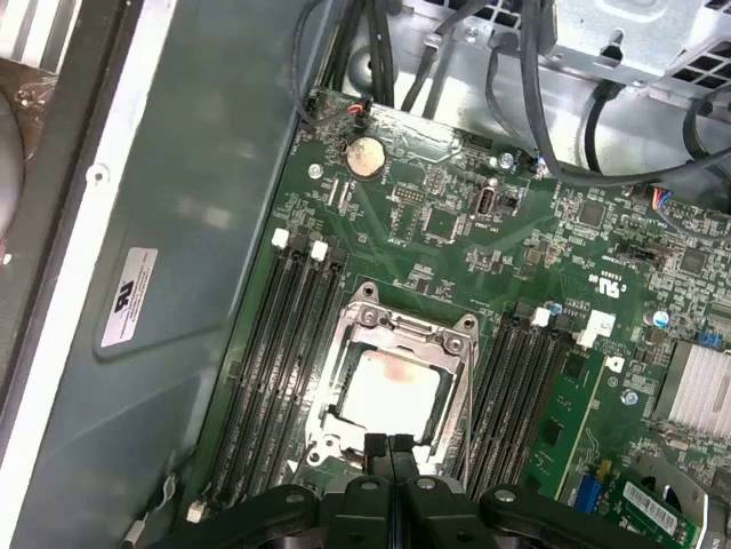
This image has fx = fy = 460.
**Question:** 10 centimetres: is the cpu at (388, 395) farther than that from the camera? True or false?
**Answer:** True.

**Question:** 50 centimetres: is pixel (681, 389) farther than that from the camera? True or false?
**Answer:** False.

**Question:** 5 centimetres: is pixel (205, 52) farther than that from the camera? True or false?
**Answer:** True.

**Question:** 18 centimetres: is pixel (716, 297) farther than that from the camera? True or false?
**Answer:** True.

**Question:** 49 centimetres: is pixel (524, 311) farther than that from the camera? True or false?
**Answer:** False.

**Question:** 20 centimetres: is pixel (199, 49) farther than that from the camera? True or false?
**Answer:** False.

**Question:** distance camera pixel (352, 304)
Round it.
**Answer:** The depth is 24 centimetres.

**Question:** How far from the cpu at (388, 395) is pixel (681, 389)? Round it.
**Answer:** approx 15 centimetres

